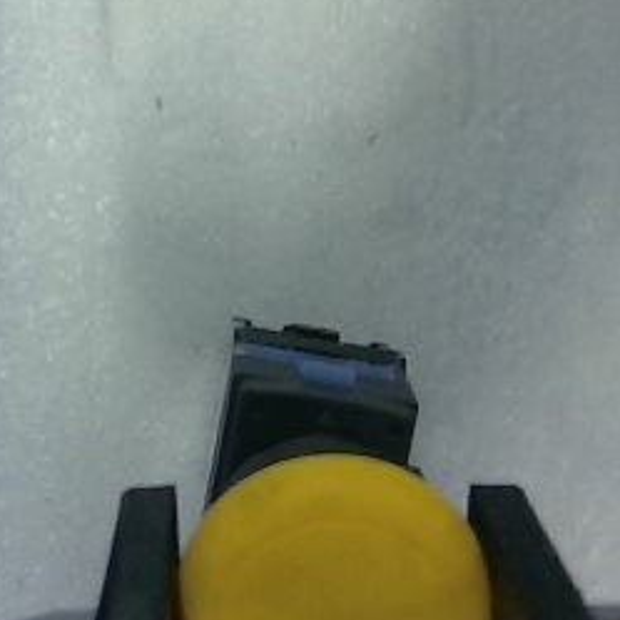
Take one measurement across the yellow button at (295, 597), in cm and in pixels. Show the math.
Real size ≈ 3.6 cm
Opposite edges: (183, 597), (489, 597)
Size in pixels = 489 - 183 = 306 px
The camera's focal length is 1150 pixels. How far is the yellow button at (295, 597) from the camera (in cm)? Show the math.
Depth = focal length × real size / size in pixels = 1150 × 3.6 / 306 = 13.5 cm
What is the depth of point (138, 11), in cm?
20.6
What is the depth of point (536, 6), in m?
0.207
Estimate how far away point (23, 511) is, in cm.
21.4
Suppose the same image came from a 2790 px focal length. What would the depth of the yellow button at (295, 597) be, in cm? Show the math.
Depth = focal length × real size / size in pixels = 2790 × 3.6 / 306 = 32.8 cm
